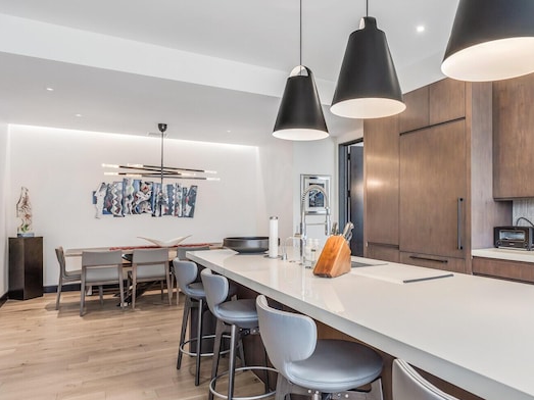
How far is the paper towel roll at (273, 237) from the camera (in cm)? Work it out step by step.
Opposite edges: (274, 216), (272, 258)
True size ≈ 30.9 cm
Size in pixels = √((274 − 272)² + (258 − 216)²) = 42 px
Focal length ≈ 390 px
Distance = focal length × true size ÷ size in pixels = 390 × 30.9 ÷ 42 = 286.9 cm
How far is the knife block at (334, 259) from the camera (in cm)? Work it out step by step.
Opposite edges: (332, 235), (332, 277)
True size ≈ 22.2 cm
Size in pixels = 277 − 235 = 42 px
Distance = focal length × true size ÷ size in pixels = 390 × 22.2 ÷ 42 = 206.1 cm
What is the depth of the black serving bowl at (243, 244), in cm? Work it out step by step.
Opposite edges: (223, 244), (268, 244)
True size ≈ 37.2 cm
Size in pixels = 268 − 223 = 45 px
Distance = focal length × true size ÷ size in pixels = 390 × 37.2 ÷ 45 = 322.4 cm
